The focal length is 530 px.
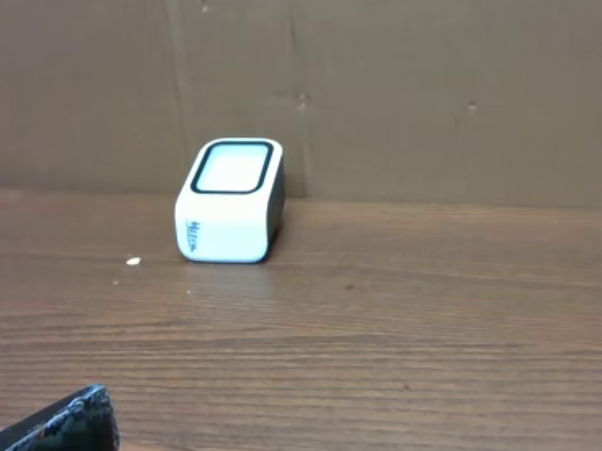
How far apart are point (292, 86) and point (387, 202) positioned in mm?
175

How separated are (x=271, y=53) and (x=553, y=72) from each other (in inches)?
12.10

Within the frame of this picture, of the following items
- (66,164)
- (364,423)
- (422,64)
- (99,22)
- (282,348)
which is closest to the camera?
(364,423)

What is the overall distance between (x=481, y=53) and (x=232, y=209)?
0.30 m

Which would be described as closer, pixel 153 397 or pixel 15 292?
pixel 153 397

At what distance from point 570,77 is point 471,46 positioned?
0.357 ft

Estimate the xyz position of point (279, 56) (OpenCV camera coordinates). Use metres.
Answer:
(-0.022, -0.189, 0.602)

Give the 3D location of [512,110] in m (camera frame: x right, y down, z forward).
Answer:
(0.231, -0.126, 0.556)

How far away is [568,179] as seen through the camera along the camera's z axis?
1.868ft

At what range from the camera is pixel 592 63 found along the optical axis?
51.3 centimetres

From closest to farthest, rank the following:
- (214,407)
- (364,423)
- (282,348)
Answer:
(364,423), (214,407), (282,348)

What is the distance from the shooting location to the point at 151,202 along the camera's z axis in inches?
27.03

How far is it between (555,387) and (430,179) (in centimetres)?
32.1

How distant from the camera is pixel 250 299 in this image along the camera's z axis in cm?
46.8

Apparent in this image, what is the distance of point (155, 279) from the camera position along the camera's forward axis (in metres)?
0.51

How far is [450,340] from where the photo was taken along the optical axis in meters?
0.39

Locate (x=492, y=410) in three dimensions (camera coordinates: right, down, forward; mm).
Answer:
(122, 118, 327)

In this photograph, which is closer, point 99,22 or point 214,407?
point 214,407

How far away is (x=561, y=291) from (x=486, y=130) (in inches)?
8.38

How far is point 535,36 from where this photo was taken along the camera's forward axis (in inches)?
20.42

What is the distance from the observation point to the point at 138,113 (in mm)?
680

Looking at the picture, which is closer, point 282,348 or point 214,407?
point 214,407

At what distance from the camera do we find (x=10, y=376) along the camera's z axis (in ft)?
1.33
